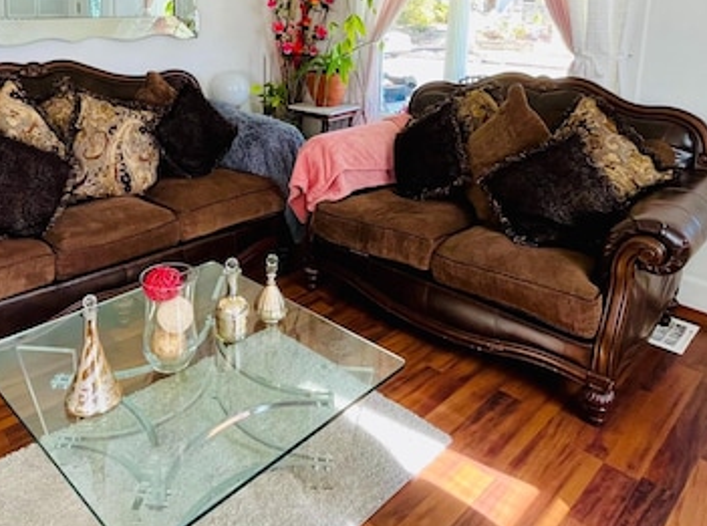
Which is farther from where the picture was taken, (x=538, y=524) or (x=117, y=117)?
(x=117, y=117)

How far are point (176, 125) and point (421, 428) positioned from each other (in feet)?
6.22

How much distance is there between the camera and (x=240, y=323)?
2.03 meters

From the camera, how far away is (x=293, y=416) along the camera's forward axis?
179 cm

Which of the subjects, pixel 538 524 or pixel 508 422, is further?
pixel 508 422

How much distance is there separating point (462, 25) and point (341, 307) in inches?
70.8

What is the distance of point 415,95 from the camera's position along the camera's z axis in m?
3.62

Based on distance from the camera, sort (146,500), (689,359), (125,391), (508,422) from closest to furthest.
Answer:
1. (146,500)
2. (125,391)
3. (508,422)
4. (689,359)

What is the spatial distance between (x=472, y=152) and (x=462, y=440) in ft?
4.35

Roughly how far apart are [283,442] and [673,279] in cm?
202

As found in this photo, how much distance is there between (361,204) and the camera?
300cm

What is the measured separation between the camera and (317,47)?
4187mm

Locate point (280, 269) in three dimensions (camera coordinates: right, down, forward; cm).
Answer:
(-40, 3, 355)

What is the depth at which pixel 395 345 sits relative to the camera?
2.93m

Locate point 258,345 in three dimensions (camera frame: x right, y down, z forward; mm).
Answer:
(-304, 255, 2075)

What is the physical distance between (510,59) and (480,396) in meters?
1.96

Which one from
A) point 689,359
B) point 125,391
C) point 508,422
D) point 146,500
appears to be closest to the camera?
point 146,500

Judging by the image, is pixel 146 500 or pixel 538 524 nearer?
pixel 146 500

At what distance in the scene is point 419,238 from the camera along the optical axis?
2.73m

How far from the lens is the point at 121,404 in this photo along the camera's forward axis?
1.74 meters

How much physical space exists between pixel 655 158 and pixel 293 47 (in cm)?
221

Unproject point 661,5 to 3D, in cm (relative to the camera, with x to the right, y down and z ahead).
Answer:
(138, -117, 301)

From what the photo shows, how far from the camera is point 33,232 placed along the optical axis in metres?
2.48
